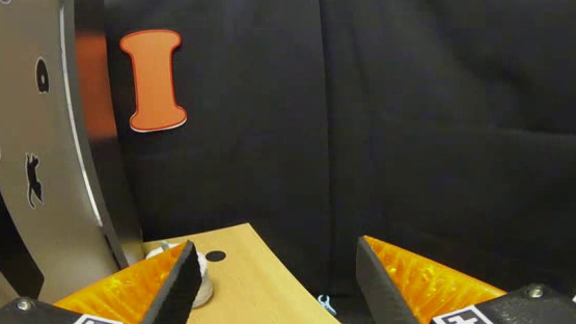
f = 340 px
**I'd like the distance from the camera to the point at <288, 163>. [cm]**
120.5

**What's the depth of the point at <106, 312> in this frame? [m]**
0.092

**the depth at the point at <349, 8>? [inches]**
39.4

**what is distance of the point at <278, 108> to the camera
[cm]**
112.6

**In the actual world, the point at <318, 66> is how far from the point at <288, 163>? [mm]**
411

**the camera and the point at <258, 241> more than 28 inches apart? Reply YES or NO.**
YES.

